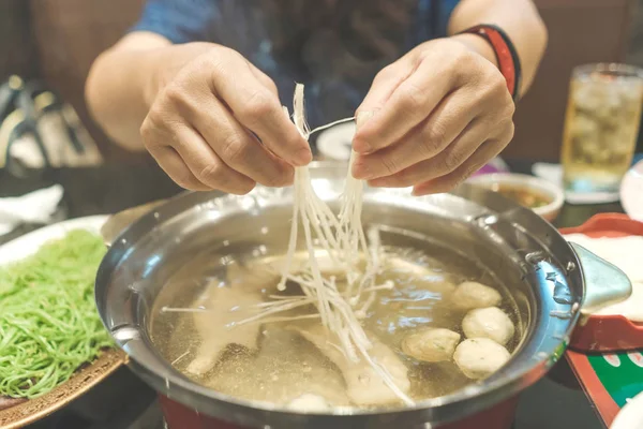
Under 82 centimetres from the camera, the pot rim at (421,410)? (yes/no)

yes

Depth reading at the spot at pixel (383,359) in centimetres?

52.1 centimetres

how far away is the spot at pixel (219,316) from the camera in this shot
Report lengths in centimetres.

56.8 centimetres

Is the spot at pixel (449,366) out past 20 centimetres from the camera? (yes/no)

yes

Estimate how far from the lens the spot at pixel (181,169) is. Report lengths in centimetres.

54.2 centimetres

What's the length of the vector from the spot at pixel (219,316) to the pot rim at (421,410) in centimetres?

19.7 centimetres

